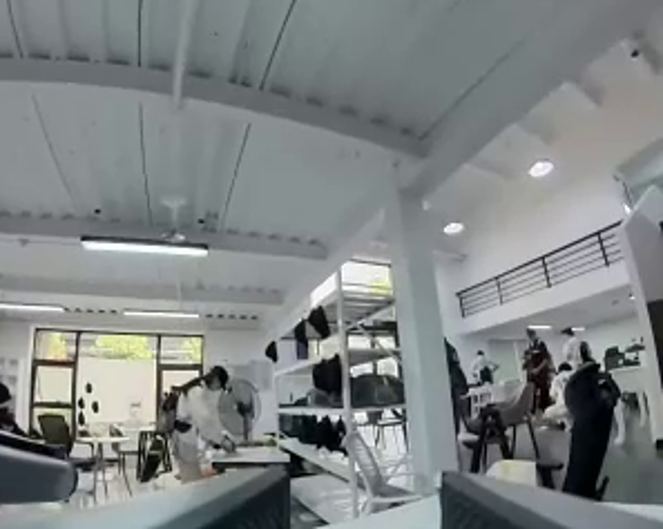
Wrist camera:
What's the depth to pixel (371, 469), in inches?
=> 67.4 inches from the camera.
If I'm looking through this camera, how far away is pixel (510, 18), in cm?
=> Somewhere near 144.6 centimetres.
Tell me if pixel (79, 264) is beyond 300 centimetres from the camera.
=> yep
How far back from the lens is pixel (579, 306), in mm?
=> The camera is 4852 millimetres from pixel (579, 306).
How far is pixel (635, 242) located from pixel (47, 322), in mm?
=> Close to 7650 millimetres.
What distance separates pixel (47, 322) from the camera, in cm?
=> That's 442.6 centimetres.
